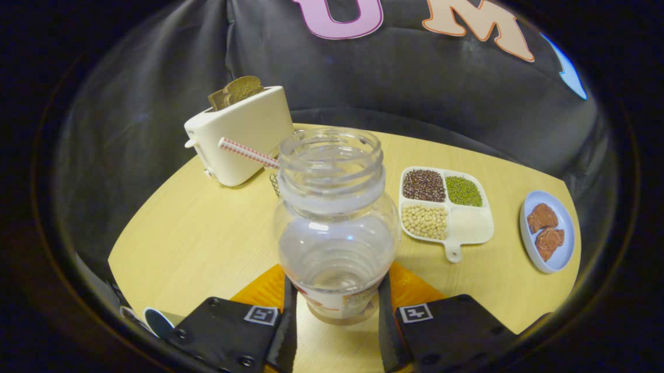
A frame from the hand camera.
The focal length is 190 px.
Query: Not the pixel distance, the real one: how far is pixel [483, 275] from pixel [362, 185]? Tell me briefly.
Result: Just about 244mm.
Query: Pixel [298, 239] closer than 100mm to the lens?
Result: Yes.
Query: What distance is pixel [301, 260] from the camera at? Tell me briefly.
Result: I'd say 80mm.
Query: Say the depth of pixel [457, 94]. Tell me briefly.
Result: 355mm, roughly.
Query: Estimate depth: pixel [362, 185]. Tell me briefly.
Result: The camera is 69mm from pixel [362, 185].
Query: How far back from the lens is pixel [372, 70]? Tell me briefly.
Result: Roughly 432mm from the viewpoint.
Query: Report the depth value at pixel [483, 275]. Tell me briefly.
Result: It's 159mm away.
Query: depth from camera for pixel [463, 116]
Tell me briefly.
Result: Somewhere near 389mm.
